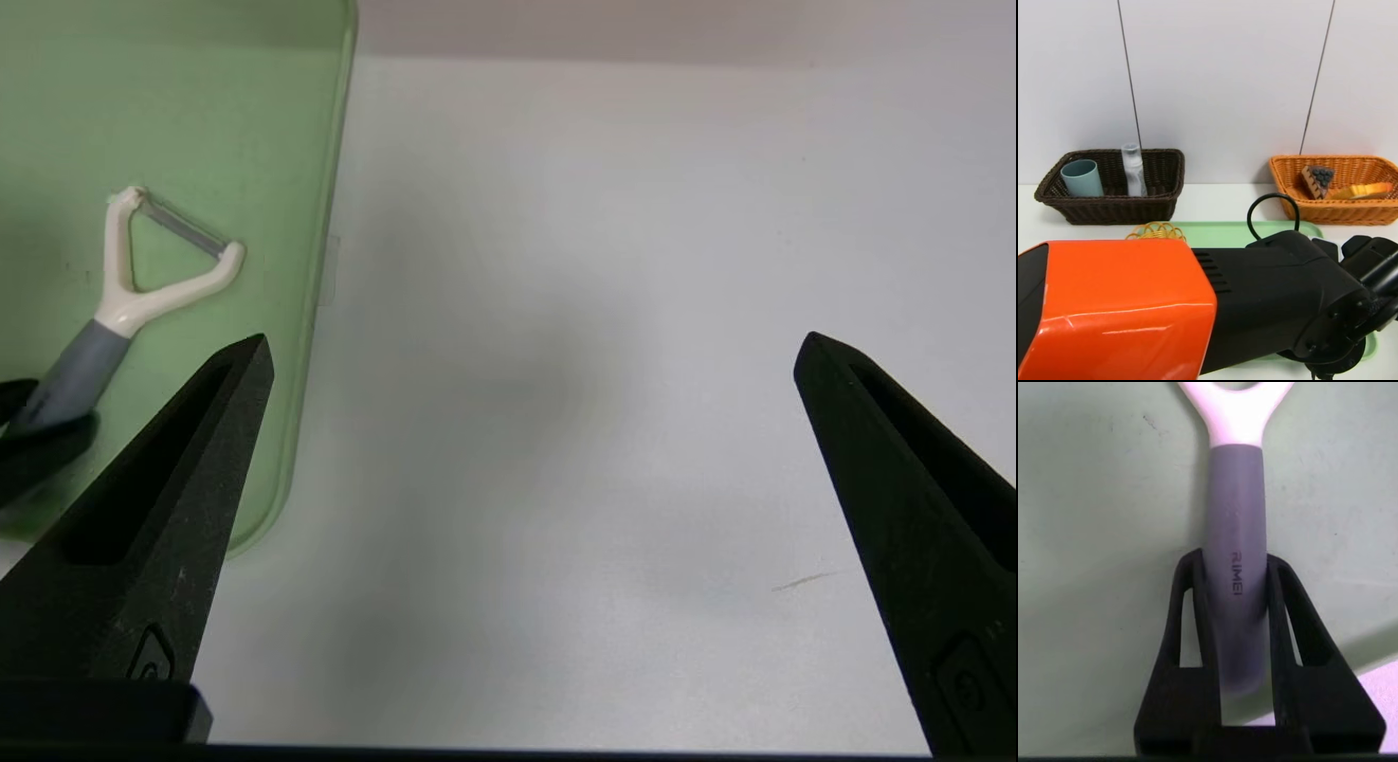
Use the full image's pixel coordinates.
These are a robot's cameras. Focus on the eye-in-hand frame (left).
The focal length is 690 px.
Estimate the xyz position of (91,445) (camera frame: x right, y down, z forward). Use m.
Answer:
(-0.174, 0.027, 0.275)

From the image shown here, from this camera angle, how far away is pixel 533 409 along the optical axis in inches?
10.81

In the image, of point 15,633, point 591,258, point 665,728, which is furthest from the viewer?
point 591,258

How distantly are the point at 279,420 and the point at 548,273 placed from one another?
12.6cm

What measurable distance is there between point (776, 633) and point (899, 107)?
0.217m

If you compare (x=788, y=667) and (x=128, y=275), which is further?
(x=128, y=275)

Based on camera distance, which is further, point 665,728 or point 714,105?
point 714,105

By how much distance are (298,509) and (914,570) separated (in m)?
0.233

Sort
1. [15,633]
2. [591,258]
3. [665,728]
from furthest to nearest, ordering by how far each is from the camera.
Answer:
[591,258] → [665,728] → [15,633]

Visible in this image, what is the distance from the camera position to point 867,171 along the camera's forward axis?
284mm

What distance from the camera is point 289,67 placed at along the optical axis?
0.304m

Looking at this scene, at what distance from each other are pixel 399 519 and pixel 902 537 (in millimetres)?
209

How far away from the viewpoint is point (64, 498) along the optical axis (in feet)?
0.908

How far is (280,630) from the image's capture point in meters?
0.265

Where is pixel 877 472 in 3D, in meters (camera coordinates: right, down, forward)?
(0.048, 0.012, 0.091)

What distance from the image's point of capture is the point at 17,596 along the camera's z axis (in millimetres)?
66

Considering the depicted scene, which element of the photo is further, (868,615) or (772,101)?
(772,101)

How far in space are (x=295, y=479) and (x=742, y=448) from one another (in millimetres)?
177

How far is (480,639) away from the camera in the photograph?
0.261 m

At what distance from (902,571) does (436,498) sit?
0.202m

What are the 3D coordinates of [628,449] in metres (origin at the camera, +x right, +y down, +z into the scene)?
(0.047, 0.027, 0.270)

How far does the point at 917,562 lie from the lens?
0.269 ft

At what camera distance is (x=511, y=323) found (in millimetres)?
281
